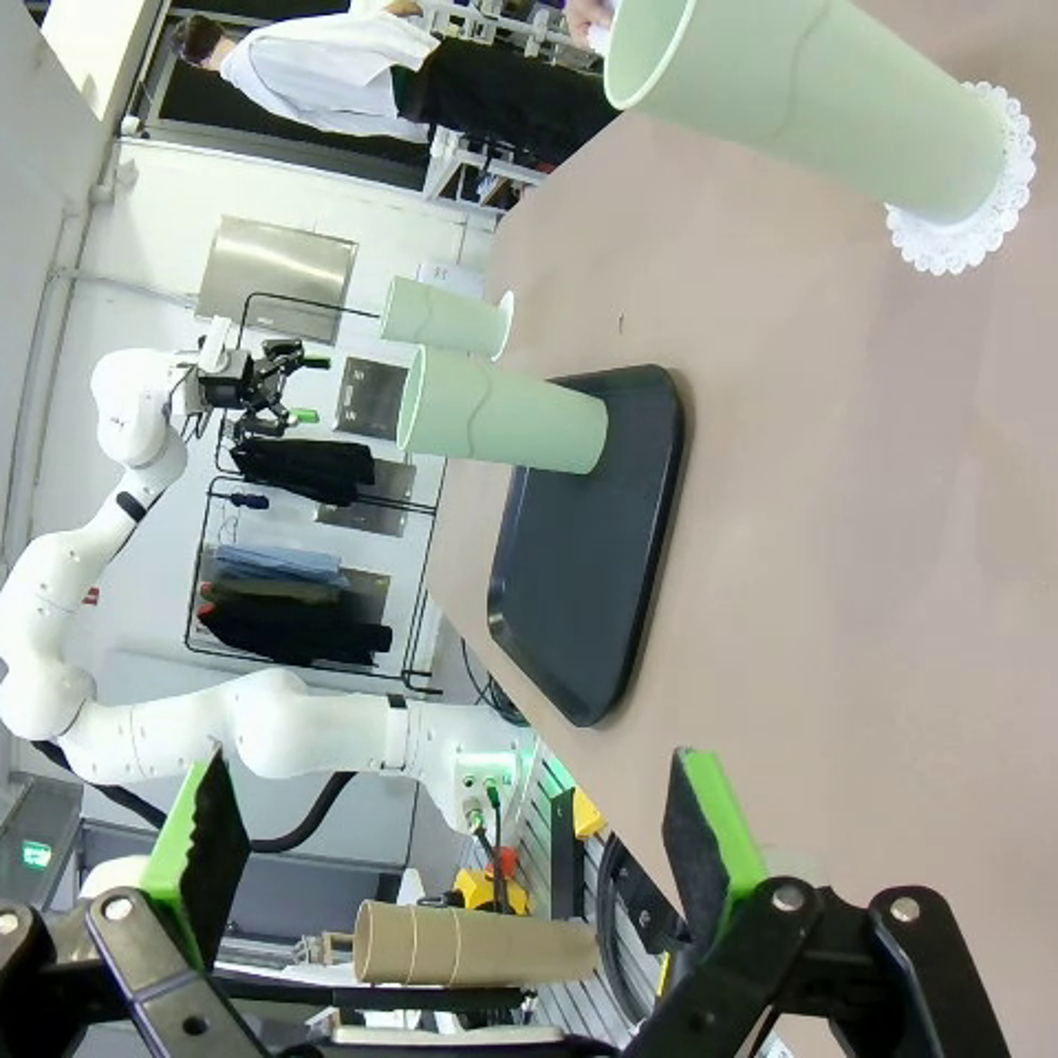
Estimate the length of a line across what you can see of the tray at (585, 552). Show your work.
Actual size ≈ 26.6 cm
Edge pixels: (548, 697), (621, 368)
Size in pixels = sqrt((621 - 548)^2 + (697 - 368)^2) = 337 px
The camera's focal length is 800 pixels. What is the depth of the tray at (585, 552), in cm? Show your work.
Depth = focal length * actual size / size in pixels = 800 * 26.6 / 337 = 63.1 cm
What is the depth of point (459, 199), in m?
3.560
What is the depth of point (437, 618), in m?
4.507
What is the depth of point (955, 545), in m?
0.270
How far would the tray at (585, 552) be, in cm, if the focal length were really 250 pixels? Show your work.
Depth = focal length * actual size / size in pixels = 250 * 26.6 / 337 = 19.7 cm
